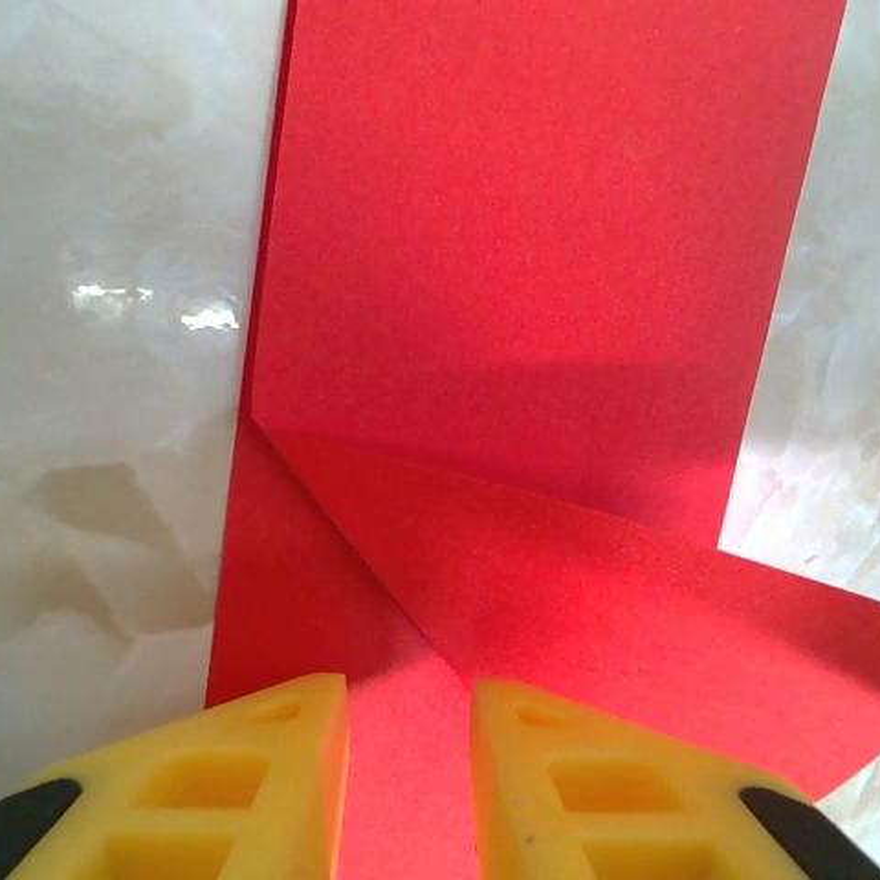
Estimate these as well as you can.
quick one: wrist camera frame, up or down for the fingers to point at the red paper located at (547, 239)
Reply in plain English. Judging by the wrist camera, the tool tip reaches alignment with the red paper located at (547, 239) by moving up.
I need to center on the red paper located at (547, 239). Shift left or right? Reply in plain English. In this image, the red paper located at (547, 239) sits on the gripper's right.
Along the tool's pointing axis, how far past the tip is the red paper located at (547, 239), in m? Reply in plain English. In the pointing direction, the distance still to close between the jaws and the red paper located at (547, 239) is 0.031 meters.
